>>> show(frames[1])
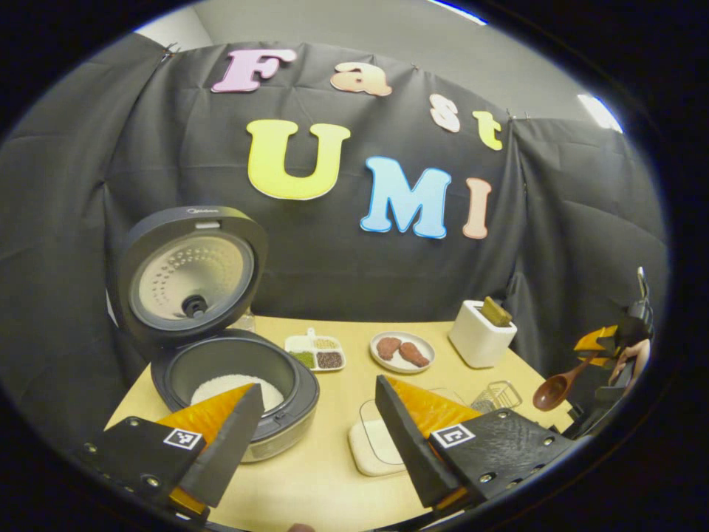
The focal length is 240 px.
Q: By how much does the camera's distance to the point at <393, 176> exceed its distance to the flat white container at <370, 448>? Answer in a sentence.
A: Measured from the camera, the point at <393, 176> sits behind the flat white container at <370, 448> by 534 mm.
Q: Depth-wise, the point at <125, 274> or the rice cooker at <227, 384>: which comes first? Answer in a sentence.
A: Between the point at <125, 274> and the rice cooker at <227, 384>, the lens is nearest to the point at <125, 274>.
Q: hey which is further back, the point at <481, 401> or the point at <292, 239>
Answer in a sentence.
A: Depth comparison of the point at <481, 401> and the point at <292, 239>: the farther is the point at <292, 239>.
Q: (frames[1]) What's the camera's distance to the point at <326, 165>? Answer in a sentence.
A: The point at <326, 165> has a depth from the camera of 787 mm.
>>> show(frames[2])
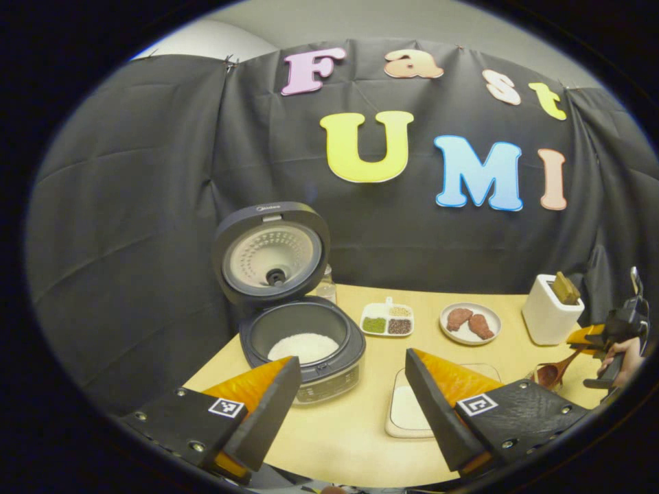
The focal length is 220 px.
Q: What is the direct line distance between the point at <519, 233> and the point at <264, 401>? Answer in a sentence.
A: The estimated distance from the point at <264, 401> to the point at <519, 233> is 1077 mm.
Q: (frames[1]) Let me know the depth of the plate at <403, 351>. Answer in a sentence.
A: Looking through the camera, the plate at <403, 351> is about 741 mm away.
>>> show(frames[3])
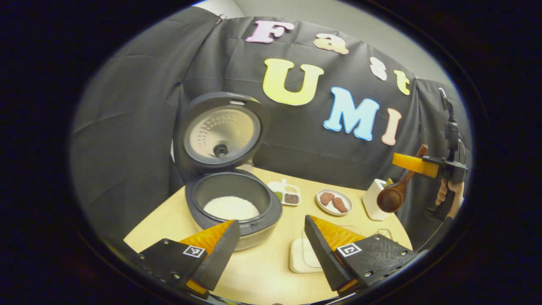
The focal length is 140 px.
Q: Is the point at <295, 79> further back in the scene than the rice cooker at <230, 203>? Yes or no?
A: yes
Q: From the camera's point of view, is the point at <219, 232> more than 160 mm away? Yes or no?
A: no
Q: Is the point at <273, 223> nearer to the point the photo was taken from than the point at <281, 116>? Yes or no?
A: yes
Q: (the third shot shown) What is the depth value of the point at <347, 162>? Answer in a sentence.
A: The point at <347, 162> sits 884 mm from the camera.
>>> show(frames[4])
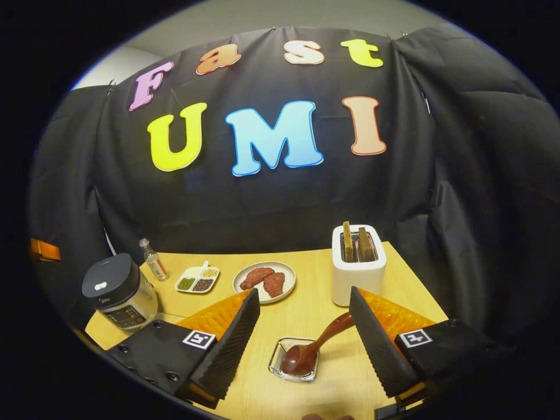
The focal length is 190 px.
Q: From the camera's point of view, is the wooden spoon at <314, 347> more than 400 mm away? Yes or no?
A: no
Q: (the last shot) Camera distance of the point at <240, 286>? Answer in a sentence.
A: Looking through the camera, the point at <240, 286> is about 520 mm away.
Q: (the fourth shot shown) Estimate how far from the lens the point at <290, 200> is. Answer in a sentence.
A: The camera is separated from the point at <290, 200> by 739 mm.
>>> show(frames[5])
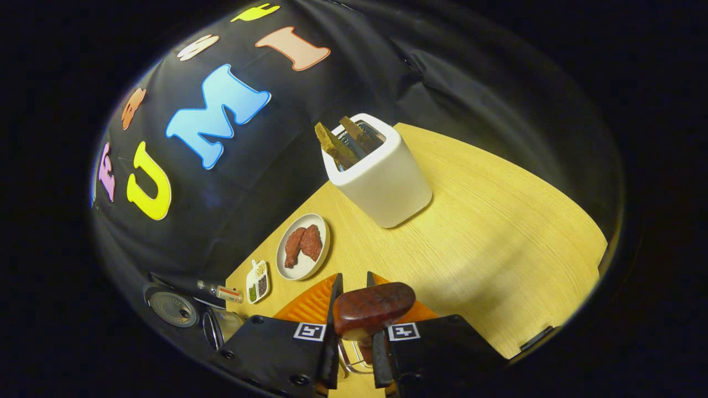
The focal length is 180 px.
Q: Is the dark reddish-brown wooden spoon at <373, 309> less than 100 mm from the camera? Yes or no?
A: yes
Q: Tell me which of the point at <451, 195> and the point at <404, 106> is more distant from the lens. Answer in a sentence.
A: Comparing the point at <404, 106> and the point at <451, 195>, the more distant object is the point at <404, 106>.
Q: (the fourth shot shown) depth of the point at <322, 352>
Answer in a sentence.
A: The estimated depth of the point at <322, 352> from the camera is 272 mm.
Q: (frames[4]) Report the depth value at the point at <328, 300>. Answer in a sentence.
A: The image puts the point at <328, 300> at a depth of 429 mm.
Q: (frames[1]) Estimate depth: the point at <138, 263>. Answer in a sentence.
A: The depth of the point at <138, 263> is 202 mm.
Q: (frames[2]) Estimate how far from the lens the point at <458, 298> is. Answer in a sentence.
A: Seen from the camera, the point at <458, 298> lies at a depth of 783 mm.
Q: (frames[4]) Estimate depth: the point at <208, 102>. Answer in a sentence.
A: The point at <208, 102> lies at roughly 651 mm from the camera.
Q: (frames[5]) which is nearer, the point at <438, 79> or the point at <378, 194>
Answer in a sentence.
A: For the point at <438, 79> versus the point at <378, 194>, closer to the camera is the point at <378, 194>.
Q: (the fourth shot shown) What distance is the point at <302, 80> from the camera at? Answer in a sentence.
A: The distance between the lens and the point at <302, 80> is 615 mm.
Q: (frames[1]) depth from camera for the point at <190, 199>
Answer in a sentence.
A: The range from the camera to the point at <190, 199> is 680 mm.
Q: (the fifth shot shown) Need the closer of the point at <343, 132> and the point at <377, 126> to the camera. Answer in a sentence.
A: When the point at <343, 132> and the point at <377, 126> are compared by distance to the camera, the closer is the point at <377, 126>.
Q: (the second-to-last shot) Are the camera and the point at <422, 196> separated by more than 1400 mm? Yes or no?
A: no
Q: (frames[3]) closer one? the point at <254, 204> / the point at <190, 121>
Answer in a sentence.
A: For the point at <254, 204> versus the point at <190, 121>, closer to the camera is the point at <190, 121>.
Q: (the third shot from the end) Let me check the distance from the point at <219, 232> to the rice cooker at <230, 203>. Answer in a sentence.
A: Going straight from the point at <219, 232> to the rice cooker at <230, 203> covers 365 mm.
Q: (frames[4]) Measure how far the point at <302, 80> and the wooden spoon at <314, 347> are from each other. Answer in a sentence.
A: The straight-line distance between the point at <302, 80> and the wooden spoon at <314, 347> is 958 mm.
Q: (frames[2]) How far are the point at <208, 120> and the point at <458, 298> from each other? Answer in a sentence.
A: Taking depth into account, the point at <208, 120> and the point at <458, 298> are 1589 mm apart.
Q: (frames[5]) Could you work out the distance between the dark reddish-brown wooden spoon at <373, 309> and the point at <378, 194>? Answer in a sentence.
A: Measured in 3D, the distance from the dark reddish-brown wooden spoon at <373, 309> to the point at <378, 194> is 195 mm.
